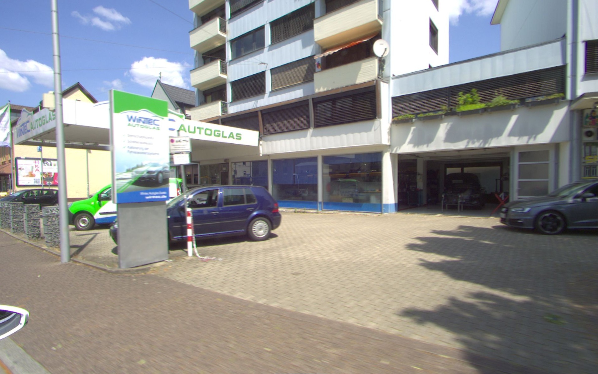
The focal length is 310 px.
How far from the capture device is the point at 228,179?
24.9 metres

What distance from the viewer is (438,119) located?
12.6 metres

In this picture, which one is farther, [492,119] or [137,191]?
[492,119]

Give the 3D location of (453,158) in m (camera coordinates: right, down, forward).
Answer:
(8.64, -1.84, 17.13)

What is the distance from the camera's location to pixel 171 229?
22.5 feet

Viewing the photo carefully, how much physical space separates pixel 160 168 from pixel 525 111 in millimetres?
11973

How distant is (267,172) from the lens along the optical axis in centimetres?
1882

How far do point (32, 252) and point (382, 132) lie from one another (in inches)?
484

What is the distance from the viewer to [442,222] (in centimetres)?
1101

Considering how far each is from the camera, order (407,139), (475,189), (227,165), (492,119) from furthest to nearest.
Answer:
1. (227,165)
2. (475,189)
3. (407,139)
4. (492,119)

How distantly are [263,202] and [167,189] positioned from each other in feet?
8.39

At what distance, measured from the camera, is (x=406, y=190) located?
757 inches

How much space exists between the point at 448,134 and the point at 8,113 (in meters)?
28.0

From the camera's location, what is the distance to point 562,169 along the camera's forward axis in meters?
10.6

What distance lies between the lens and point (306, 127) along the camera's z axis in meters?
16.0

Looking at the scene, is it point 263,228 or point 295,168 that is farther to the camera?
point 295,168

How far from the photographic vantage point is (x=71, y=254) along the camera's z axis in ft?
21.4

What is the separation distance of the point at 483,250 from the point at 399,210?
9156 millimetres

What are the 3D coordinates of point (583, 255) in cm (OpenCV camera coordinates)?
(537, 114, 578)

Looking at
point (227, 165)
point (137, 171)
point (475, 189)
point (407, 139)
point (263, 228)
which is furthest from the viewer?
point (227, 165)

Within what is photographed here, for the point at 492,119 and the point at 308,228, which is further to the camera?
the point at 492,119

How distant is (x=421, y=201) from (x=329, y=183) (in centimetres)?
577

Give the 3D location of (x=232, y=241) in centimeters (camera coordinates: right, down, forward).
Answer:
(-173, 121, 789)
